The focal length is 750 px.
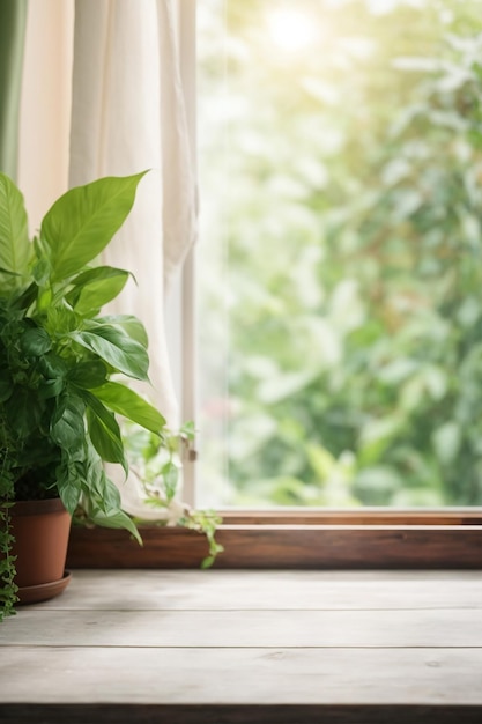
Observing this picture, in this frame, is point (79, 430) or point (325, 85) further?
point (325, 85)

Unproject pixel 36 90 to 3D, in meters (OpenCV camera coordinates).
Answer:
(-0.37, -0.49, 1.35)

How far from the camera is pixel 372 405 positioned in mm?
3436

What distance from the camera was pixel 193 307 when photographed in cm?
148

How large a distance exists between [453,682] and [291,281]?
9.26ft

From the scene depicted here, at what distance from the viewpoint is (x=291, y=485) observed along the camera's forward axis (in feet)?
11.3

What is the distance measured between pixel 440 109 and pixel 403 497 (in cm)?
169

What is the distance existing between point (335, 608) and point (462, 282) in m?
2.37

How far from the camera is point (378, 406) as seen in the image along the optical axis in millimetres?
3426

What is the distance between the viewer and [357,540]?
1317 mm

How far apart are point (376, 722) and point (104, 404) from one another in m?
0.54

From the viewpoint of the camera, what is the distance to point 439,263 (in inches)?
128

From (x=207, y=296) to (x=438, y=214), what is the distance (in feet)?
3.45

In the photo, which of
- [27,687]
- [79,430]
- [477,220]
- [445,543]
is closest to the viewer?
[27,687]

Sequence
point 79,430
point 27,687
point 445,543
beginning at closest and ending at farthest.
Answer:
point 27,687
point 79,430
point 445,543

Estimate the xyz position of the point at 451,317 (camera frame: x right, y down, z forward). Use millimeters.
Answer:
(897, -190, 3203)

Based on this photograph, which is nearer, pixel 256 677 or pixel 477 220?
pixel 256 677

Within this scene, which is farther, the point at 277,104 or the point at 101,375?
the point at 277,104

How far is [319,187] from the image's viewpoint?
351 cm

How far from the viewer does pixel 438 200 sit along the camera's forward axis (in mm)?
3197

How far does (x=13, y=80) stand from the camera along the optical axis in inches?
46.7

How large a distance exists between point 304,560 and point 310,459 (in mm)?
2143

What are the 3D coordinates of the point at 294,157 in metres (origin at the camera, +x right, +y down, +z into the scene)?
(0.25, -0.95, 3.52)
